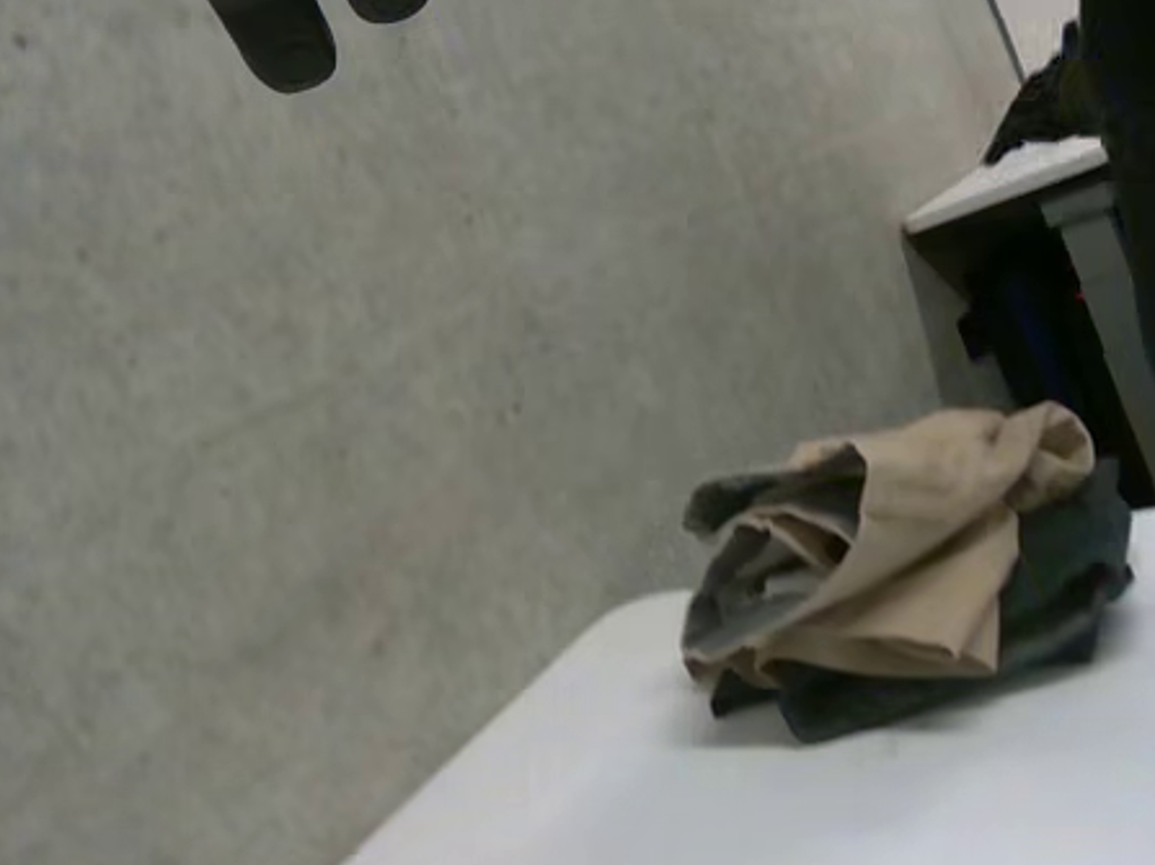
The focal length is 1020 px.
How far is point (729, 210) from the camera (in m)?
1.328
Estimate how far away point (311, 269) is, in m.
0.801
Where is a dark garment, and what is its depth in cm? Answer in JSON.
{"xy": [1063, 584], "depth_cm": 54.0}
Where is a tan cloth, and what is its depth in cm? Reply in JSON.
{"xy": [869, 553], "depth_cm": 52.3}
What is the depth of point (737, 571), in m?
0.604
